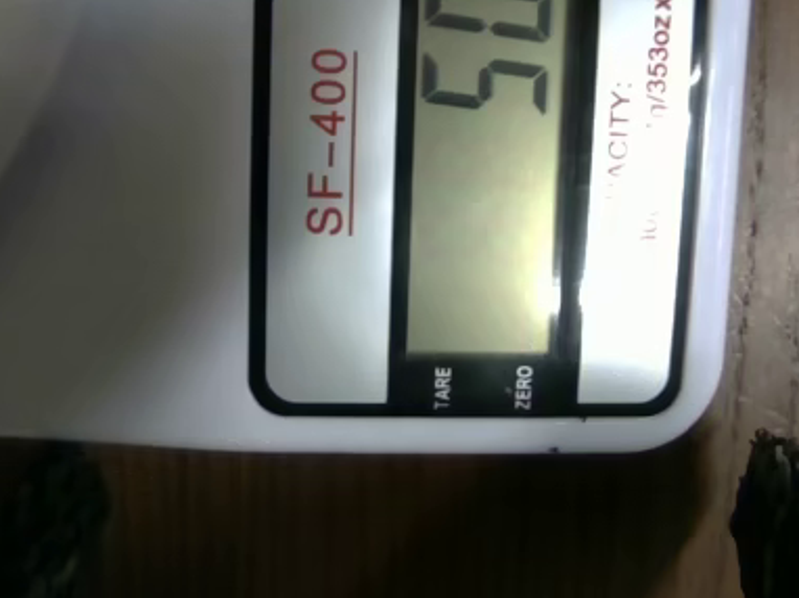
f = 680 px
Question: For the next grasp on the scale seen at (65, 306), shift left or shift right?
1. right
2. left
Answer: 2.

